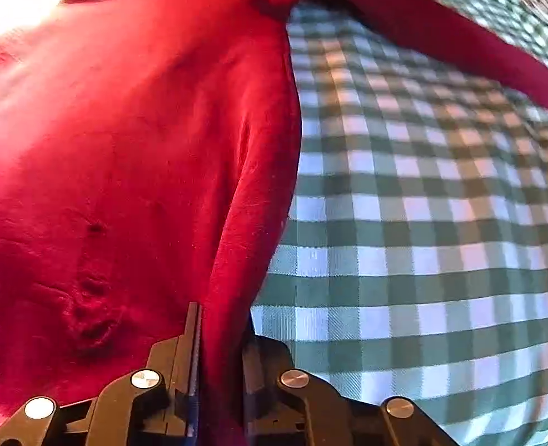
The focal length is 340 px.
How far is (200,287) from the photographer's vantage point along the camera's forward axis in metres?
0.13

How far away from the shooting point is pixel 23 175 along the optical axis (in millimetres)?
148

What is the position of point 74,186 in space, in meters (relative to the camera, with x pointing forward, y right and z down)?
(0.151, -0.100, -0.019)

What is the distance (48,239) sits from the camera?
0.13 metres

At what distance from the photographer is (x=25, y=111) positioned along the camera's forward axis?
0.18m

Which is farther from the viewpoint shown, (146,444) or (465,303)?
(465,303)

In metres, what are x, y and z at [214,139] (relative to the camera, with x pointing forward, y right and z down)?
(0.172, -0.030, -0.043)

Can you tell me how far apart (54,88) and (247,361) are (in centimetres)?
23.2

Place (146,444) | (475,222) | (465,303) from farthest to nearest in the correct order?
1. (475,222)
2. (465,303)
3. (146,444)

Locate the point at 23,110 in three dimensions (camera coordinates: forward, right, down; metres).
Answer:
(0.184, -0.173, -0.082)

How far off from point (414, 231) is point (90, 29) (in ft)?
1.02

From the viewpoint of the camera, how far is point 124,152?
165 mm

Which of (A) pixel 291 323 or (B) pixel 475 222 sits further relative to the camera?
(B) pixel 475 222

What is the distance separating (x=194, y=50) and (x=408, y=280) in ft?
0.66

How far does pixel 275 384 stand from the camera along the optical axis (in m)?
0.08

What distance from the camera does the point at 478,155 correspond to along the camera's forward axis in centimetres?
21.0

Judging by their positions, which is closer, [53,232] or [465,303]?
[53,232]

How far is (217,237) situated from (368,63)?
214 mm

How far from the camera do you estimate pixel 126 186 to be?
0.16 meters

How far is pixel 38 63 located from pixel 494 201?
36.7 cm

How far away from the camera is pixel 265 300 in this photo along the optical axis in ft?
0.52

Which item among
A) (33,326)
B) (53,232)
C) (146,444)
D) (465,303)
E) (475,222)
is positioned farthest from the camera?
(475,222)

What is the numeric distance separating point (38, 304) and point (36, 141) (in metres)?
0.10
